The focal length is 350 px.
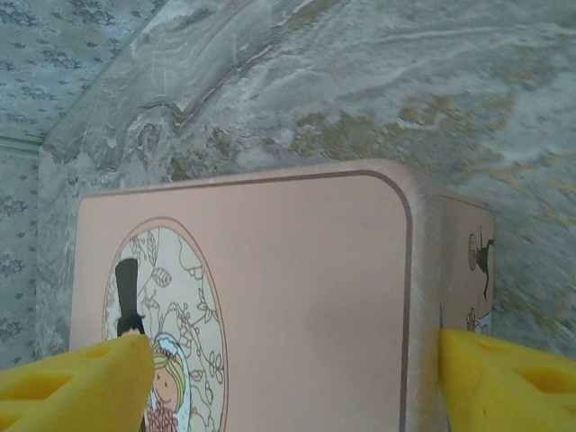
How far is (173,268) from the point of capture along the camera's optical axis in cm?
15.0

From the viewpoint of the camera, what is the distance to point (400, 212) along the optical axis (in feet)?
0.286

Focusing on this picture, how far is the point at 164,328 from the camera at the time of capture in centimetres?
15.2

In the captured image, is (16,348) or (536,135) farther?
(16,348)

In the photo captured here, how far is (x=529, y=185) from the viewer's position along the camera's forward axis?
0.456 feet

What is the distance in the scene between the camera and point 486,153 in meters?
0.150

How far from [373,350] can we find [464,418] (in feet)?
0.080

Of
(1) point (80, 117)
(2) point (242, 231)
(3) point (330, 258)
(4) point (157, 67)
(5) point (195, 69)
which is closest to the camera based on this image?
(3) point (330, 258)

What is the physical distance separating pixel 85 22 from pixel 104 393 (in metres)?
0.482

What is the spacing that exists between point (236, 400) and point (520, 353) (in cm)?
8.9

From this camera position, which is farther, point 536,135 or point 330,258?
point 536,135

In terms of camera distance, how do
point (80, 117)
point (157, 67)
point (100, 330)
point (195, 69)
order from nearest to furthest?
point (100, 330), point (195, 69), point (157, 67), point (80, 117)

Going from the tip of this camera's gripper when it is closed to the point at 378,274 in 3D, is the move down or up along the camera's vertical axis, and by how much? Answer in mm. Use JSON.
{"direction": "up", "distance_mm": 21}

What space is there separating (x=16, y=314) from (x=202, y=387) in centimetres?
71.3

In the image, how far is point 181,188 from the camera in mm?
149

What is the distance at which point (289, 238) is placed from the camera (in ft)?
0.359

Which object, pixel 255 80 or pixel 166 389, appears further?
pixel 255 80

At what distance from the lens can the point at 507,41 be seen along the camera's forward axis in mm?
147

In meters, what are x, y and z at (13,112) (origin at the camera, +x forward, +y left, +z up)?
(0.591, 0.470, 0.176)

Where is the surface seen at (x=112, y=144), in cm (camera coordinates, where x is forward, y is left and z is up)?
(42.6, 21.7, 8.7)

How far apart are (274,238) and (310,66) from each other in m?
0.147

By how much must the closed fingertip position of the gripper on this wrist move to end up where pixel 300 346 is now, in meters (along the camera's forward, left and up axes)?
(0.011, -0.002, -0.003)

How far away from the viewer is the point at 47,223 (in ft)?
1.957

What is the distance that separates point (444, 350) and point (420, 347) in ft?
0.033

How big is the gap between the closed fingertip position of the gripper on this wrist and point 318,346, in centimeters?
1.0

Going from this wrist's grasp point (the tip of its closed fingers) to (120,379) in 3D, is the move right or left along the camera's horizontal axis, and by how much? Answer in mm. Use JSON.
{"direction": "left", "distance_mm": 40}

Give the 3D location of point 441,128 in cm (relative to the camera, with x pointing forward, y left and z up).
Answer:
(16.4, -7.1, 4.1)
